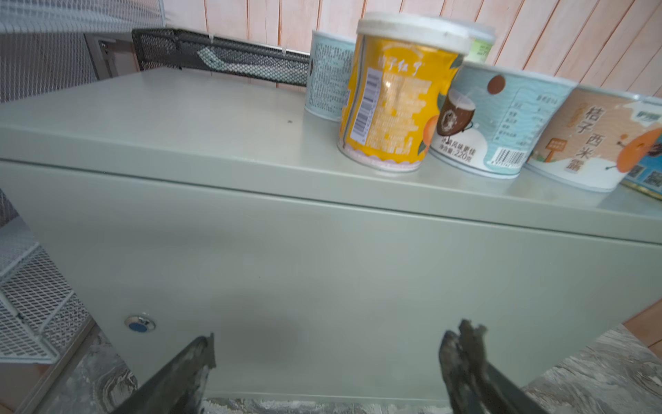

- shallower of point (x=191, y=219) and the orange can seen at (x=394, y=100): orange can seen at (x=394, y=100)
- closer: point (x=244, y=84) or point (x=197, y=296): point (x=197, y=296)
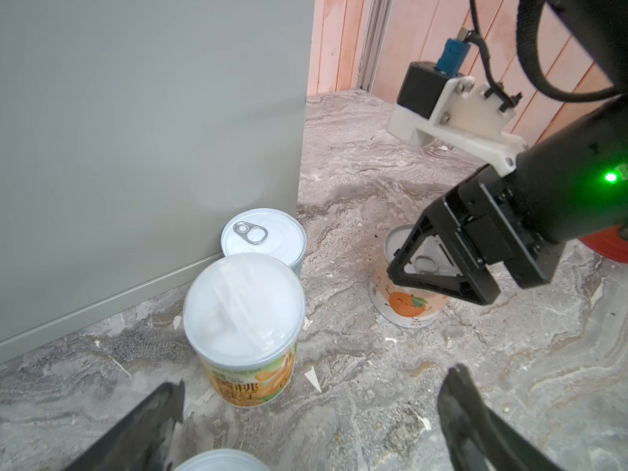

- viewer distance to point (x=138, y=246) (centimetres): 21
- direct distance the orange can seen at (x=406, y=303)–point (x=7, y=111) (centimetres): 28
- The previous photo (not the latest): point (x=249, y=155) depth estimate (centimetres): 14
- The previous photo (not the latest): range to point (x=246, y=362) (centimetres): 27
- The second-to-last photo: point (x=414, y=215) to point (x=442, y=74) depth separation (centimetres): 4
